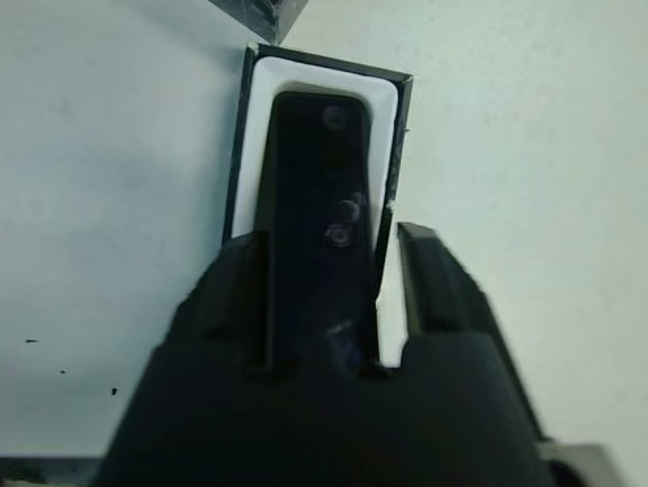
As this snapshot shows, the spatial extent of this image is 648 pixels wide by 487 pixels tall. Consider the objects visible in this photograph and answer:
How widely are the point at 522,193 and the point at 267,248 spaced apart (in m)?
0.107

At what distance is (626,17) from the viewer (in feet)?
0.491

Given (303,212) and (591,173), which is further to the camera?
(591,173)

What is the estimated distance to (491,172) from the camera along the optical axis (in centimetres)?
14.9

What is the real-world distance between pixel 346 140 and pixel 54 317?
0.379ft

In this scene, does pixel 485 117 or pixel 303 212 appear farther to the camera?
pixel 485 117

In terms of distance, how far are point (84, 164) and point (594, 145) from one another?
18.9 cm

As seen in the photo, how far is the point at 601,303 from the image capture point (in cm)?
16.1

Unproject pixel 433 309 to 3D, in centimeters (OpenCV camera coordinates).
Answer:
(2.2, 1.3, 7.8)

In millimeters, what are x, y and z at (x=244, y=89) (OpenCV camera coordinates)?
(-23, -45, 115)

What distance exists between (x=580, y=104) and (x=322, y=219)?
0.121 metres

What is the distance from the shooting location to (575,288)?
0.520 feet

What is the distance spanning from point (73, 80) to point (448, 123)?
129 mm

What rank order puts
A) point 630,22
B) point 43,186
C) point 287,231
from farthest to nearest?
point 630,22, point 43,186, point 287,231

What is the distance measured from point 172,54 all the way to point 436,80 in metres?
0.093

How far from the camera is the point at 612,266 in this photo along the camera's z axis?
160 millimetres

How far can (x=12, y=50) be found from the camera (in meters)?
0.125

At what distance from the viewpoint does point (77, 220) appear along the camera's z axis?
132 millimetres

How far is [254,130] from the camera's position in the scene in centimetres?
11.4

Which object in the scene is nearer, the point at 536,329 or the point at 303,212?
the point at 303,212

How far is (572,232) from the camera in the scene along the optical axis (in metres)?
0.156

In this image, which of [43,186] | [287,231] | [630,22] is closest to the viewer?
[287,231]

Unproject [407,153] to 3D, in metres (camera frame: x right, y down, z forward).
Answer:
(0.031, -0.033, 0.145)
